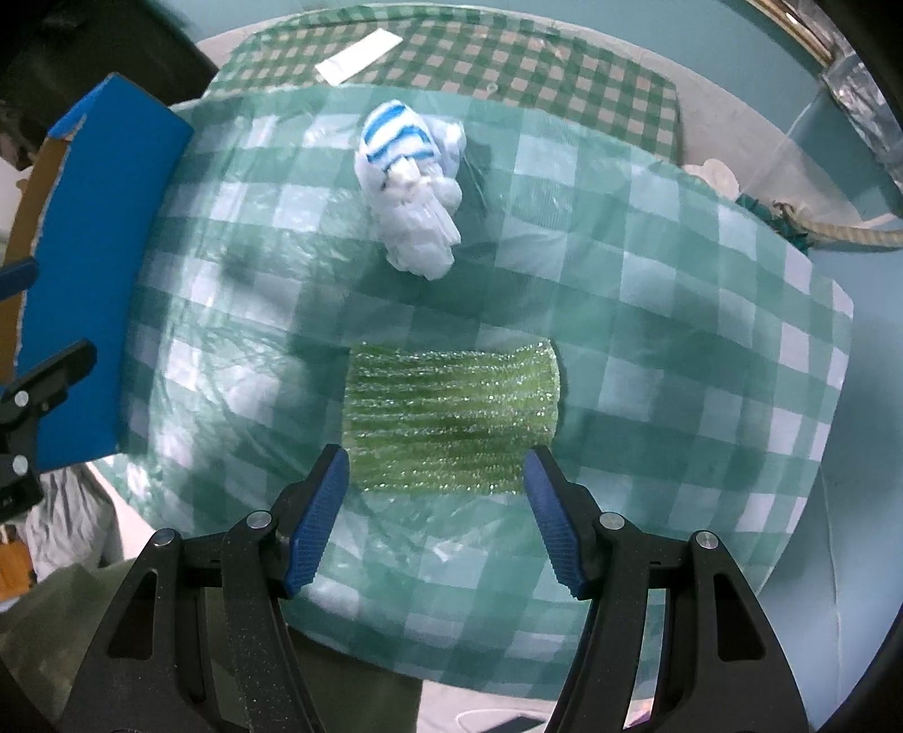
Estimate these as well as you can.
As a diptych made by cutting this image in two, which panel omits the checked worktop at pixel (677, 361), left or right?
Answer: Left.
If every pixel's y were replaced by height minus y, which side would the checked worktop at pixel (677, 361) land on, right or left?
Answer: Right.
